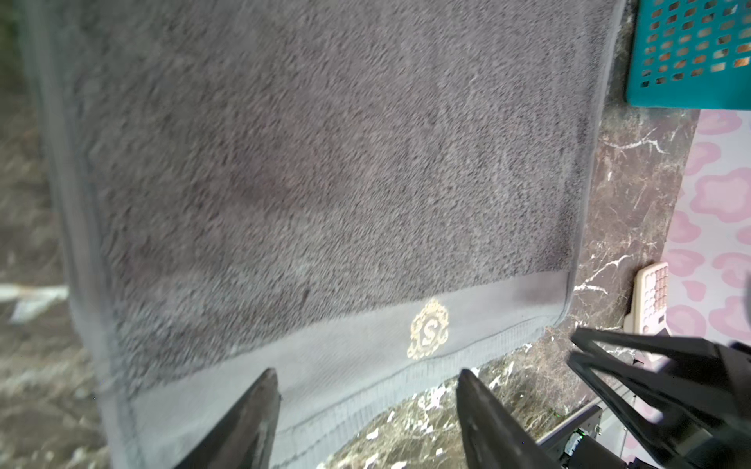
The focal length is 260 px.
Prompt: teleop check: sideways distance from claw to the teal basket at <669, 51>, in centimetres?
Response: Right 32.4 cm

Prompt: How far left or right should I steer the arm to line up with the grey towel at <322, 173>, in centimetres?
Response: Left 2.4 cm

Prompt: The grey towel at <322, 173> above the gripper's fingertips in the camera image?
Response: Yes

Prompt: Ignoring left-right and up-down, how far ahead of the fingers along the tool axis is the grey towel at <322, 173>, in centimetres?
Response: ~9.3 cm

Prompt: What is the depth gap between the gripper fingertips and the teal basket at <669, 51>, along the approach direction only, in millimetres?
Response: ~263 mm

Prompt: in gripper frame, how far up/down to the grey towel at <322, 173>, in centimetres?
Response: Up 4.8 cm

